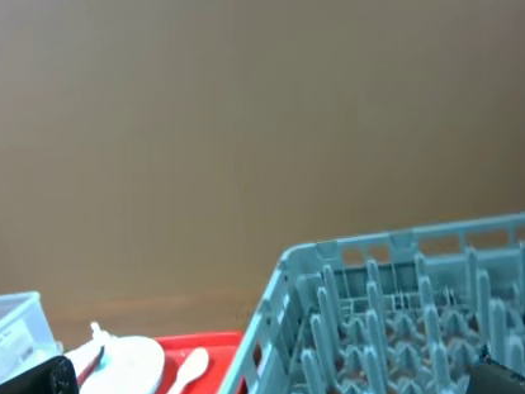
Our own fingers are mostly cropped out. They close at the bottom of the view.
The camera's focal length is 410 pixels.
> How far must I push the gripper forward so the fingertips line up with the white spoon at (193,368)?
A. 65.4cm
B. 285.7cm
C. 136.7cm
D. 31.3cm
D
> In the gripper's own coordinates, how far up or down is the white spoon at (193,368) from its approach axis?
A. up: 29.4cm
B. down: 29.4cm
B
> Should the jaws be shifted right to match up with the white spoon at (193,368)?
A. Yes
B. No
B
